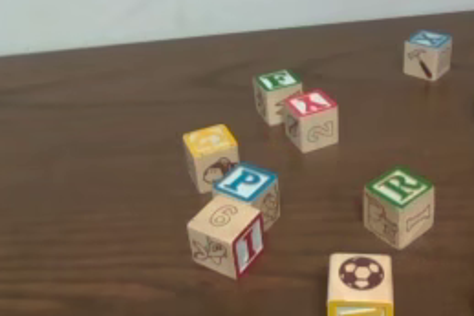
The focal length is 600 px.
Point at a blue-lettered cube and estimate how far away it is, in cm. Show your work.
Location: (249, 185)
Edges: (229, 172), (279, 208)
Span in pixels = √((279 - 229)² + (208 - 172)²) = 62 px
Physical span ≈ 3.7 cm
Depth = focal length × physical span / span in pixels = 600 × 3.7 / 62 = 35.8 cm
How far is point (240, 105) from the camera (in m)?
0.489
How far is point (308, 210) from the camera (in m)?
0.370
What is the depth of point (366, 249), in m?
0.338
